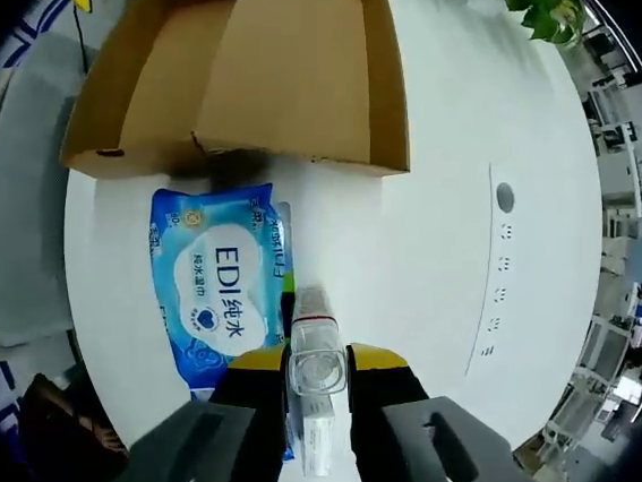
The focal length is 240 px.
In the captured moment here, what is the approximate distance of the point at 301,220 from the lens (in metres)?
0.216

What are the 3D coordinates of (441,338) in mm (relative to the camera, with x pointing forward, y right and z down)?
(239, 142, 115)

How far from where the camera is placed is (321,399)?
184mm

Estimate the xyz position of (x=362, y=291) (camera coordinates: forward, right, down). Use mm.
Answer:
(225, 41, 49)

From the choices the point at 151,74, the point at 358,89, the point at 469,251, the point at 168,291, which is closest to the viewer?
the point at 151,74

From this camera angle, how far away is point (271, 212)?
0.582 feet

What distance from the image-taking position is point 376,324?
22.9 cm

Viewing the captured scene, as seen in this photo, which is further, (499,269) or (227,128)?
(499,269)

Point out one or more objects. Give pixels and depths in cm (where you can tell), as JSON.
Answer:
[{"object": "wipes pack", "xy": [216, 285], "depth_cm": 17.2}, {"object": "small clear bottle", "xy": [317, 370]}]

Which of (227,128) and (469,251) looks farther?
(469,251)

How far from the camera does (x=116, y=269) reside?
0.641ft

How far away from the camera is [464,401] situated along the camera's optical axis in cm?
25.3

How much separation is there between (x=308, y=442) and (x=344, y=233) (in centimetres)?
20.6

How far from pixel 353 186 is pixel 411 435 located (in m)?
0.205

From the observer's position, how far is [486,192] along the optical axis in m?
0.238

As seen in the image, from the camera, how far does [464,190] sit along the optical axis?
23.4 centimetres

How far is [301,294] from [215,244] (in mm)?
84

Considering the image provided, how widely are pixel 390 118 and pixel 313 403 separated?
0.265 meters
